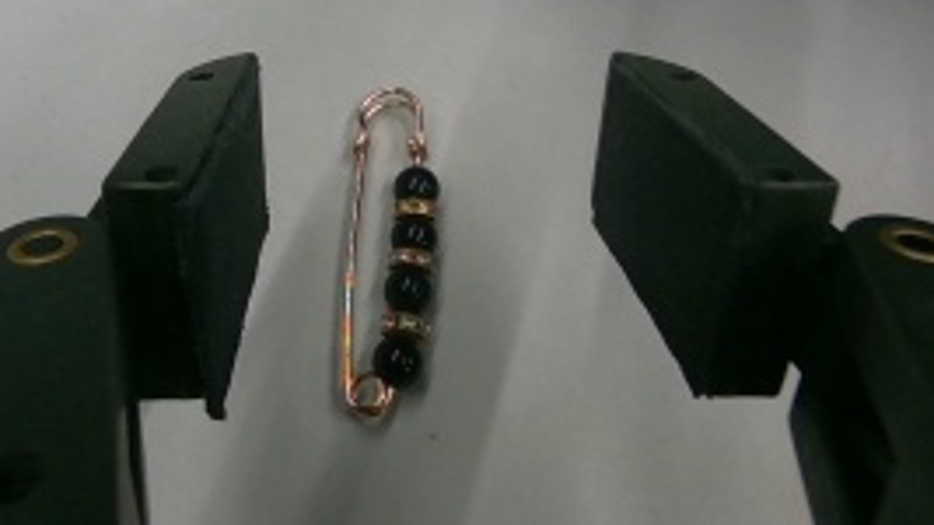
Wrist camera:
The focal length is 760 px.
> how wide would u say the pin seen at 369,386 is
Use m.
0.014
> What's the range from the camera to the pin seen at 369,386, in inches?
4.4
